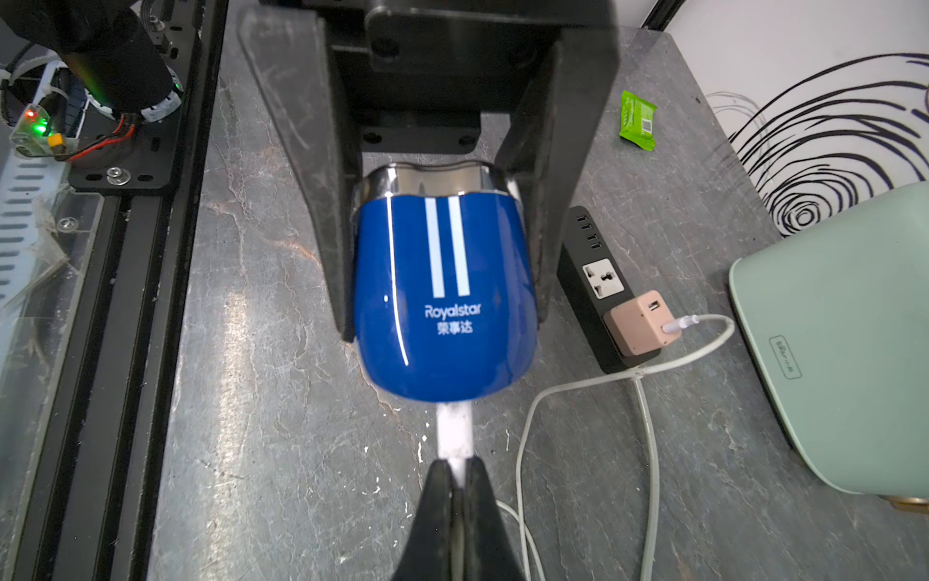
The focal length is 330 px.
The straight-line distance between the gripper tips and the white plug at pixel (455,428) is 1.5 centimeters.
